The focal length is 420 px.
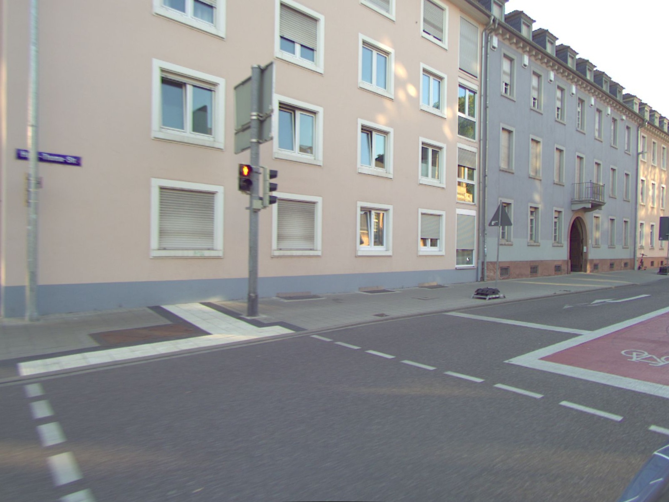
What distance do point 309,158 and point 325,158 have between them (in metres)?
0.65

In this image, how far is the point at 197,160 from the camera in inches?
395

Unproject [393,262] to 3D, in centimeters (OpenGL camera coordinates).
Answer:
(207, -41, -1470)

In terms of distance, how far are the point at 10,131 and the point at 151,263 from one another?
3.52m

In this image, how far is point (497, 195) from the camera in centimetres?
1921

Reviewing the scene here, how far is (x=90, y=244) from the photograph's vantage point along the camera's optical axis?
8597 mm

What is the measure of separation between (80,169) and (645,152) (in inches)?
1564

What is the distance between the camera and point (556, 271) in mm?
23209

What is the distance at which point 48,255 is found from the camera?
8.14 meters

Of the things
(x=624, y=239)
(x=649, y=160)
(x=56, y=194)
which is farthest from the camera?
(x=649, y=160)

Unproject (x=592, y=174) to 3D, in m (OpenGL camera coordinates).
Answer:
(16.32, 4.68, -26.23)

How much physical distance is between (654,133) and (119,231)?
41.1 metres

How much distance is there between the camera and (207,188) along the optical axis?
10221 millimetres

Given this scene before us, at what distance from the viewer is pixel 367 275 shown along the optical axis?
45.5 feet

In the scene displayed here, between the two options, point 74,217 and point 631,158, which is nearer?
point 74,217

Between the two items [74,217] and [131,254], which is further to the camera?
[131,254]

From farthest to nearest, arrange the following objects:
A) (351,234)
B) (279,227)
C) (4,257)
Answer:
1. (351,234)
2. (279,227)
3. (4,257)

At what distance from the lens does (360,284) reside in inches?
537

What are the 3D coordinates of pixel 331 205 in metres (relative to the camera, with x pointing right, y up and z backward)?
(-0.09, 1.37, -12.80)

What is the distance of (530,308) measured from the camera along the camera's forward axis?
421 inches

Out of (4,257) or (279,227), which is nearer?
(4,257)

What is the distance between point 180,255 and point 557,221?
22040 millimetres

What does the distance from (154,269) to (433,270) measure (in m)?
10.4
